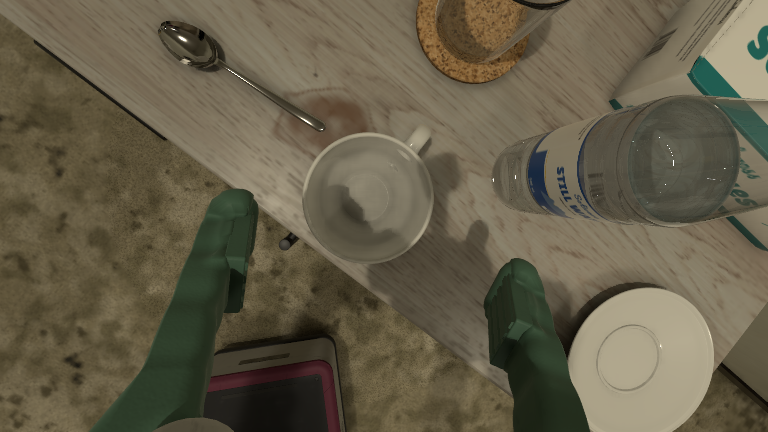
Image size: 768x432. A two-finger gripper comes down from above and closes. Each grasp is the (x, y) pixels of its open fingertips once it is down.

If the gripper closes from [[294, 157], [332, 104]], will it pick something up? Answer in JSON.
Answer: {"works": false, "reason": "misses"}

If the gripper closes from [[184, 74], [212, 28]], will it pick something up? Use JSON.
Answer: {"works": true}

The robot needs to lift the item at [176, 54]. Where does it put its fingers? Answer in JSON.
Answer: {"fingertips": [[223, 89], [245, 59]]}

